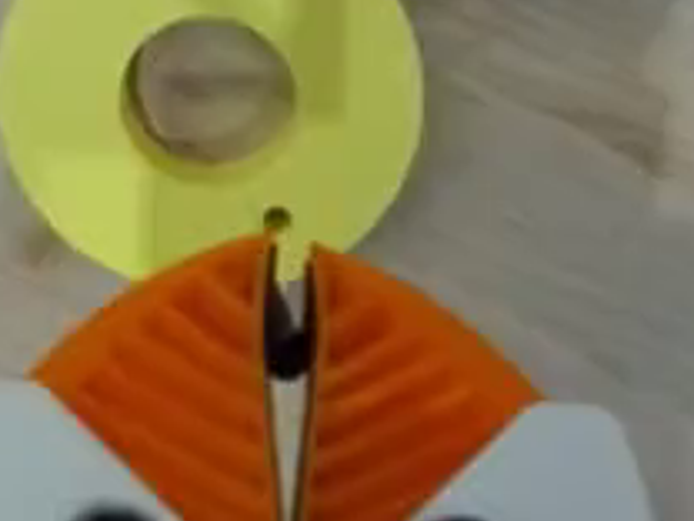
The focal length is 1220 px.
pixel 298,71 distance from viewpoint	10 inches
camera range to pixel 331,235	10 inches
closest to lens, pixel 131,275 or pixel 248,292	Pixel 248,292
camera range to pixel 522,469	6 inches
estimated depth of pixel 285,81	10 inches
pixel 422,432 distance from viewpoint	7 inches
